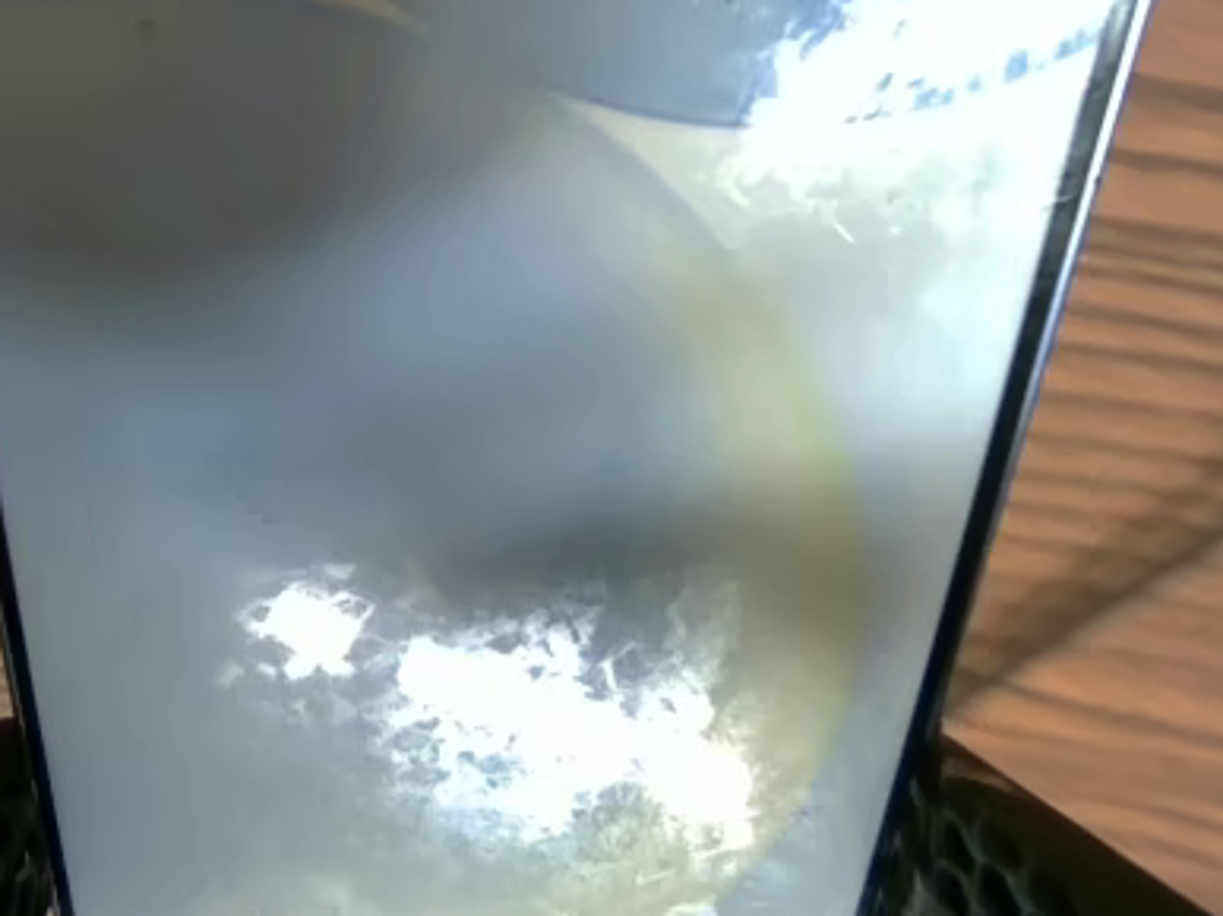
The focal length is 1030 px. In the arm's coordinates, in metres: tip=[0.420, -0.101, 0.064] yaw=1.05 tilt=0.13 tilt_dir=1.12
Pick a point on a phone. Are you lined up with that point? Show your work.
Phone: pixel (507, 175)
Spot straight below the gripper: (476, 778)
Error right in the picture ≈ 0.002 m
Error up in the picture ≈ 0.057 m
Picture right, in the arm's axes = (cos(yaw), sin(yaw)) = (cos(1.05), sin(1.05)) = (0.498, 0.867)
Picture up, in the arm's axes = (-sin(yaw), cos(yaw)) = (-0.867, 0.498)
Move = error right × picture right + error up × picture up = 0.002 × (0.498, 0.867) + 0.057 × (-0.867, 0.498) = (-0.048, 0.030) m
New position = tip + move = (0.420, -0.101) + (-0.048, 0.030) = (0.372, -0.071) m
Distance to move = √((-0.048)² + 0.030²) = 0.057 m
Lined up (within 0.02 m)? 0.057 ≥ 0.02, so no
